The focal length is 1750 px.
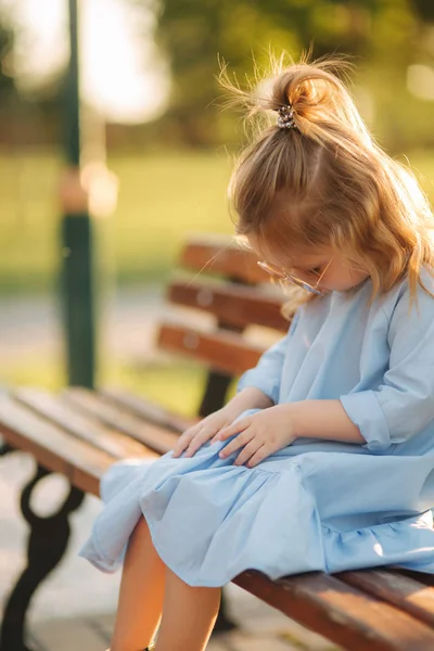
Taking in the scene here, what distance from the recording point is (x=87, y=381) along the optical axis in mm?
7382

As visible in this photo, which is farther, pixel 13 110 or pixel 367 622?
pixel 13 110

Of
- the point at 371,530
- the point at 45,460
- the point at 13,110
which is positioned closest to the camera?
the point at 371,530

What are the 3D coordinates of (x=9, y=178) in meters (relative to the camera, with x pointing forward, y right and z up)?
(22.20, -2.63, 1.86)

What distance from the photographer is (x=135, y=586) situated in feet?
10.8

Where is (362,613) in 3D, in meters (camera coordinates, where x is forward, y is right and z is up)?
(2.65, 0.22, -0.43)

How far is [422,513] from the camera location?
3.33 m

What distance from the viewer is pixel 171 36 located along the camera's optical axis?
478 inches

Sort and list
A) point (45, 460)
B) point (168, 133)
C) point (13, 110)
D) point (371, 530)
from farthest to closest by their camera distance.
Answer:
1. point (168, 133)
2. point (13, 110)
3. point (45, 460)
4. point (371, 530)

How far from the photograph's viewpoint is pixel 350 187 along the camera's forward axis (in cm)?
316

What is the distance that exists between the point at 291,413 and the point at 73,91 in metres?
4.09

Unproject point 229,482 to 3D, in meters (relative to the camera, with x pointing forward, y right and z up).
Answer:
(3.18, 0.02, -0.28)

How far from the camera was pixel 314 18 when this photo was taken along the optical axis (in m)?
9.17

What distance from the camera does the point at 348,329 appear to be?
341 cm

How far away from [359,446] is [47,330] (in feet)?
34.5

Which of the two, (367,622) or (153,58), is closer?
(367,622)

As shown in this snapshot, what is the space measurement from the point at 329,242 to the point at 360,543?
0.54 meters

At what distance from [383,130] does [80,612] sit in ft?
35.2

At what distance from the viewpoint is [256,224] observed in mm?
3225

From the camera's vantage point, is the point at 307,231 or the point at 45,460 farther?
the point at 45,460

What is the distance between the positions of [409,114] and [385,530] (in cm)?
1167

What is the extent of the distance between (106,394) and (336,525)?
2749 millimetres

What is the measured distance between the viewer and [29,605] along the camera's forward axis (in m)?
4.77
